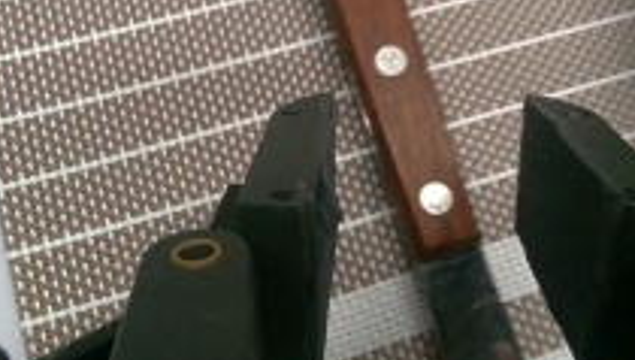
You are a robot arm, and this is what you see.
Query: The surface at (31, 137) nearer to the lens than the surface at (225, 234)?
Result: no
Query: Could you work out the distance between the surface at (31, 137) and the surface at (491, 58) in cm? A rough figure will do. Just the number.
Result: 9
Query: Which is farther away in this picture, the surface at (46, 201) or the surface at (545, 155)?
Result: surface at (46, 201)
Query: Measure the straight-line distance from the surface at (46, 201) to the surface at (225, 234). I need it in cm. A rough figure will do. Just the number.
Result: 7
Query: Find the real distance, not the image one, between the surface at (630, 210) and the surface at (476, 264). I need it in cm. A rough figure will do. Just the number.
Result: 5
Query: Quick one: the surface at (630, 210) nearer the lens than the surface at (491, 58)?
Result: yes
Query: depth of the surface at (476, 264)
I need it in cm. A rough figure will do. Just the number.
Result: 12
